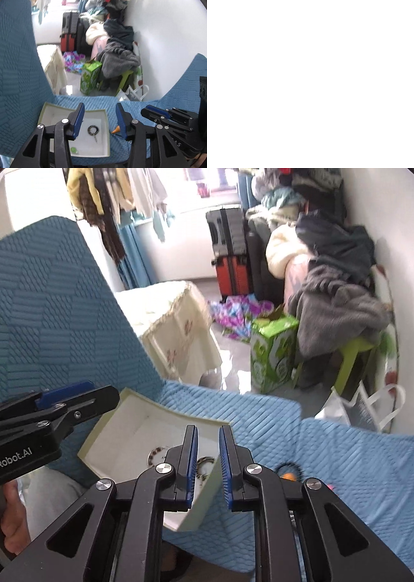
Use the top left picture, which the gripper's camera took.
Is the blue quilted cover at (171,96) nearer to the point the photo was taken from than the white jewelry box at (103,130)?
Answer: nope
Identify whichever of the spot at (49,87) and the spot at (75,153) lies farther from the camera. Use a full sentence.
Answer: Seen from the camera, of the spot at (49,87) and the spot at (75,153) the further one is the spot at (49,87).
If you measured from the camera, would the spot at (145,62) or the spot at (28,98) be closer? Use a full sentence.
Answer: Of the spot at (145,62) and the spot at (28,98), the shallower in depth is the spot at (28,98).
In terms of distance from the camera, does the spot at (166,34) exceed the spot at (56,24)?
Answer: nope
what depth is the spot at (57,100) at
Use millimetres. Use a full sentence.
Answer: The distance between the lens and the spot at (57,100) is 398 mm.
